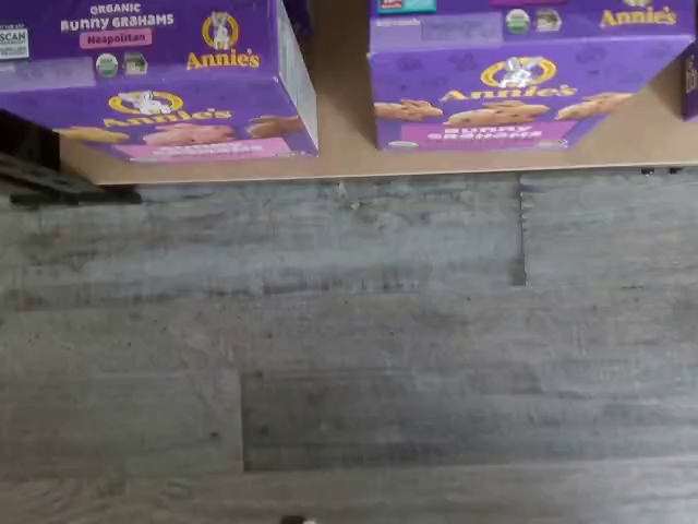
Pick the nearer of pixel (460, 439) and pixel (287, 106).
A: pixel (287, 106) B: pixel (460, 439)
Answer: A
Give me the depth of pixel (338, 479).
A: 252mm B: 542mm
Answer: B
Find the distance between pixel (522, 436) and the camera.
A: 535mm B: 285mm C: 152mm D: 81mm
Answer: A
What distance separates pixel (516, 235) from the camera?
A: 165mm B: 300mm C: 544mm
Answer: C
Depth to pixel (87, 210), please.
A: 564mm B: 278mm
Answer: A
How far off is pixel (87, 210) from pixel (460, 439)?
A: 748mm B: 368mm
Answer: B
